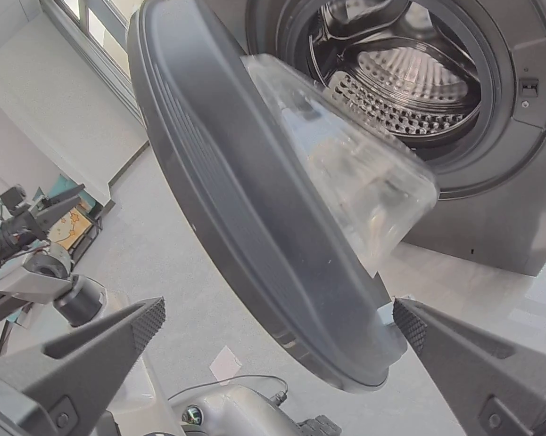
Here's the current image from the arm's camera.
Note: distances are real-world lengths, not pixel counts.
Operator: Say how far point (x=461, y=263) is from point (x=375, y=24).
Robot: around 61.0cm
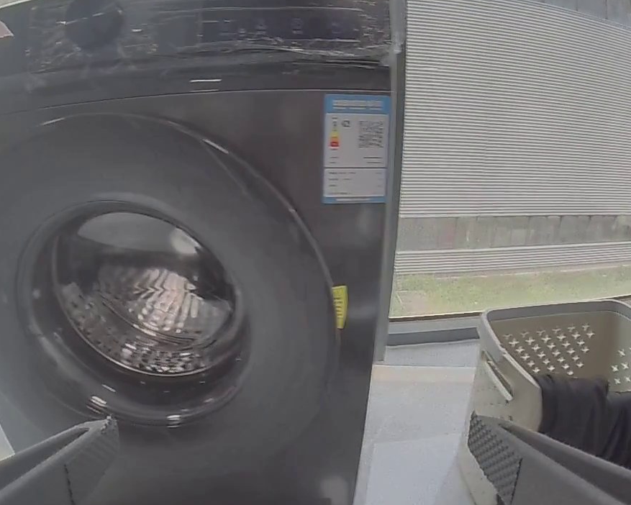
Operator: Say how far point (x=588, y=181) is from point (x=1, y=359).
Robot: around 160.5cm
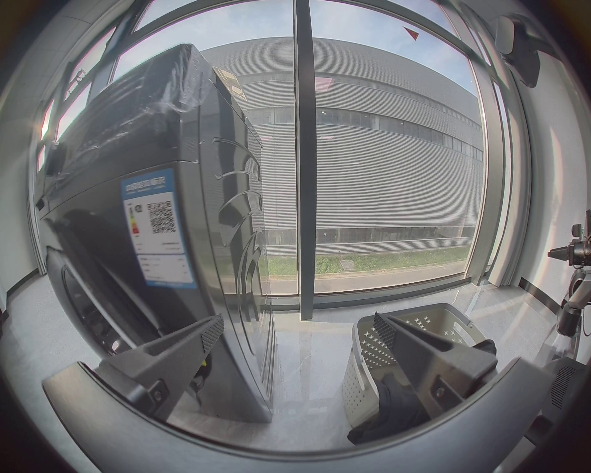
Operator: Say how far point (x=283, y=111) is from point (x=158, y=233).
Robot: around 77.6cm
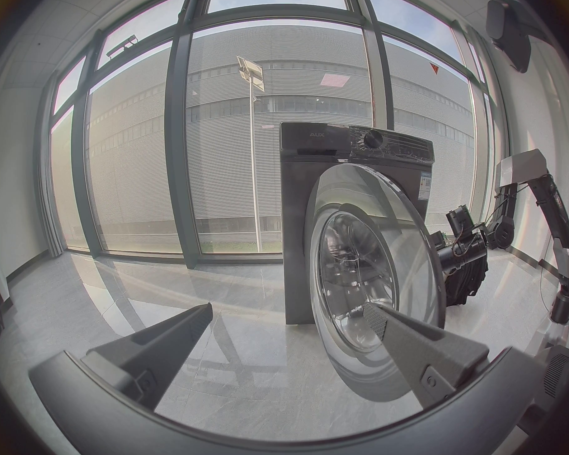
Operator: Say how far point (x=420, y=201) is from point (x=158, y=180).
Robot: around 165.9cm
